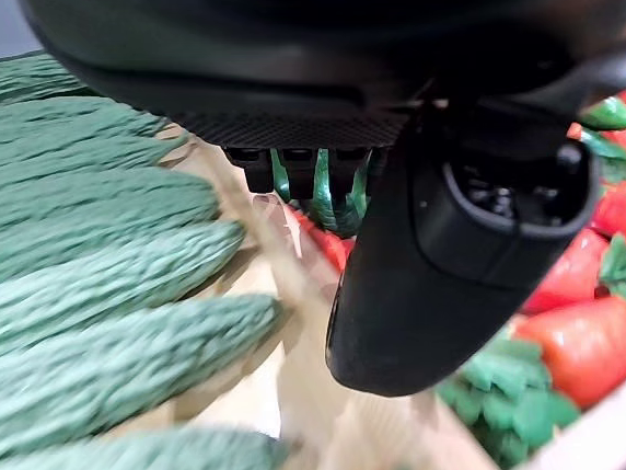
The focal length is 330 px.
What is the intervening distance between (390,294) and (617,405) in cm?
10.9

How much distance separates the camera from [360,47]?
0.047m

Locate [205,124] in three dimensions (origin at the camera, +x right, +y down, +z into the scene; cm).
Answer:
(-2.2, -2.3, 6.8)

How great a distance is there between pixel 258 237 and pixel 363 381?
0.530 ft

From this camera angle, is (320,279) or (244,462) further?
(320,279)

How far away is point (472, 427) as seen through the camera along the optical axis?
0.408ft

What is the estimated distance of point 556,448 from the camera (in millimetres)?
103

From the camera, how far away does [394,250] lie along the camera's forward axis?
0.063m

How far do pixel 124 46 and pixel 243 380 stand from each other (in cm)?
16.4

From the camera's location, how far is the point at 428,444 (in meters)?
0.120

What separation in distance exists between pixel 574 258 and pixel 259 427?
0.185 metres

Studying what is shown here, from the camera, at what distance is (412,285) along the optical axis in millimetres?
63

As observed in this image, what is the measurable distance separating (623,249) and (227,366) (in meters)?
0.227

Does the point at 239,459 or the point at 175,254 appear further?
the point at 175,254

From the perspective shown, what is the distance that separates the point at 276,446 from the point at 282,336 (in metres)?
0.060

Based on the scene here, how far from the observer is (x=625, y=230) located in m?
0.190

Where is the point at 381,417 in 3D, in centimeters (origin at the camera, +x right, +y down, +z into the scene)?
(2.9, 7.6, 13.7)

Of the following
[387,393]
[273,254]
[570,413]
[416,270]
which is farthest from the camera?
[273,254]

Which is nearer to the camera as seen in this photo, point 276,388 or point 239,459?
point 239,459

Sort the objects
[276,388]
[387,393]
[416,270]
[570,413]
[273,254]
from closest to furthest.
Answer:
[416,270] < [387,393] < [570,413] < [276,388] < [273,254]

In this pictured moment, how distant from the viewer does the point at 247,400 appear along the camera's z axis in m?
0.166

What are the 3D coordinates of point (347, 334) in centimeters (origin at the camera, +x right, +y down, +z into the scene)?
(0.9, 2.5, 8.1)

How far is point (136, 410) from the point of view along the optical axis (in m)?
0.154
